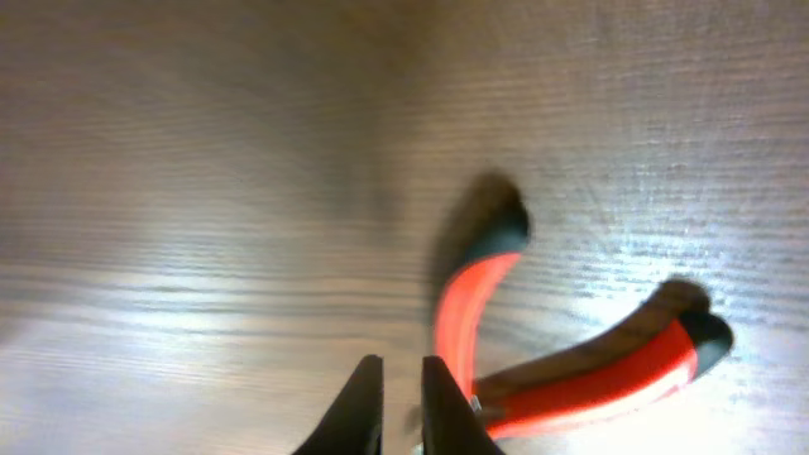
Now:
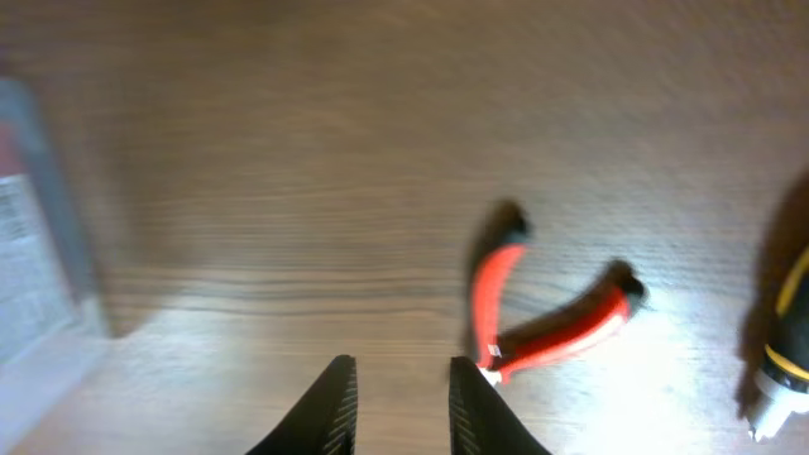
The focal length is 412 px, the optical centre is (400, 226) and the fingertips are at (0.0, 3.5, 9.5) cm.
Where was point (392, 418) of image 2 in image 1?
out of view
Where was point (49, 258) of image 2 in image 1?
out of view
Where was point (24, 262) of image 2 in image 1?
out of view
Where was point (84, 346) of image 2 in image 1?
out of view
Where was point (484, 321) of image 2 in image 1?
[456, 358]
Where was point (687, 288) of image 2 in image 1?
[799, 330]
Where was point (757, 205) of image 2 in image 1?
out of view
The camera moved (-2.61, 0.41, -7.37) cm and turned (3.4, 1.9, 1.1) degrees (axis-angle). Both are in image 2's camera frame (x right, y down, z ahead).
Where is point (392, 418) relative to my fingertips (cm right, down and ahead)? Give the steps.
Match in image 1: out of view, so can't triangulate
Depth by eye ≈ 24.7 cm
Right of the camera ≈ -0.5 cm
Down from the camera ≈ 11.7 cm
Offset = (right, down, depth) - fingertips = (-0.5, 11.7, 24.7) - (0.0, 3.5, 9.5) = (-0.5, 8.2, 15.2) cm
Would the fingertips close on that exact spot? no
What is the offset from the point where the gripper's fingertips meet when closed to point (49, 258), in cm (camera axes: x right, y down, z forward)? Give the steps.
Match in image 1: out of view, so can't triangulate
Depth by eye ≈ 20.4 cm
Right of the camera ≈ -17.6 cm
Down from the camera ≈ 1.6 cm
Offset = (right, down, depth) - fingertips = (-17.6, 1.6, 20.4) - (0.0, 3.5, 9.5) = (-17.6, -1.9, 10.9) cm
Would the fingertips close on that exact spot? no
